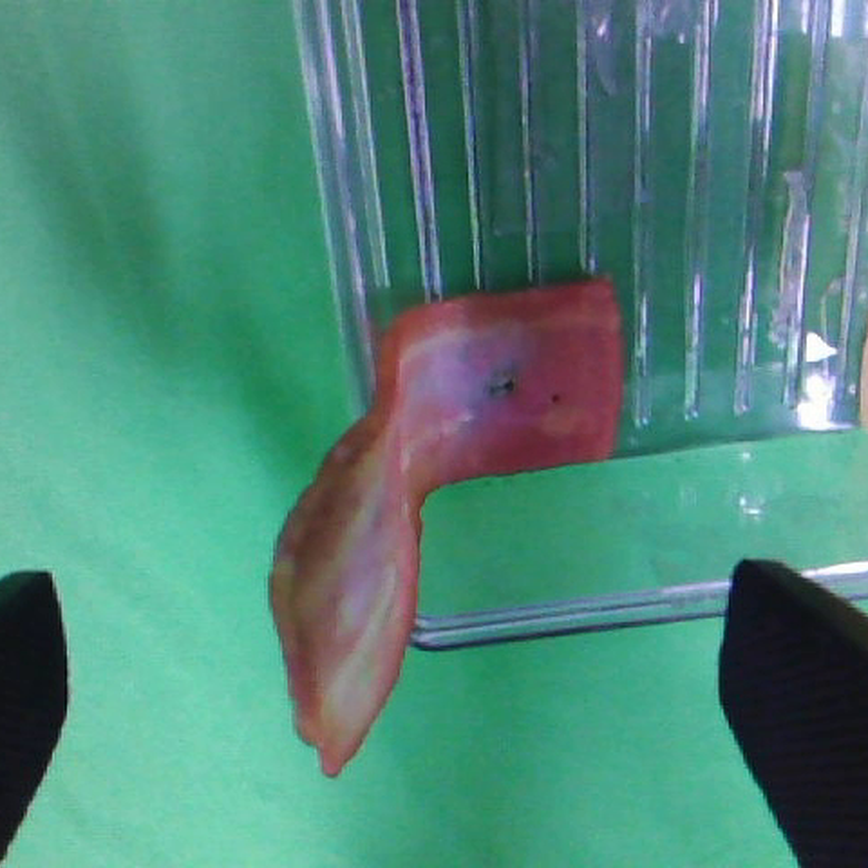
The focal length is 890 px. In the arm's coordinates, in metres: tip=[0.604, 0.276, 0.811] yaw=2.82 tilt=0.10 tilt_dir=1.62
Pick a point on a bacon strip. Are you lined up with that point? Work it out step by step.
Bacon strip: at (443, 472)
Where the gripper would land: (387, 568)
Error right in the picture ≈ 0.015 m
Error up in the picture ≈ -0.018 m, ignoring height (the point only appears above the landing spot because of the viewpoint)
Picture right, in the arm's axes = (cos(yaw), sin(yaw)) = (cos(2.82), sin(2.82)) = (-0.949, 0.316)
Picture up, in the arm's axes = (-sin(yaw), cos(yaw)) = (-0.316, -0.949)
Move = error right × picture right + error up × picture up = 0.015 × (-0.949, 0.316) + (-0.018) × (-0.316, -0.949) = (-0.009, 0.022) m
Goal = tip + move = (0.604, 0.276) + (-0.009, 0.022) = (0.595, 0.298) m
Distance to move = √((-0.009)² + 0.022²) = 0.024 m
Lined up (within 0.02 m)? 0.024 ≥ 0.02, so no
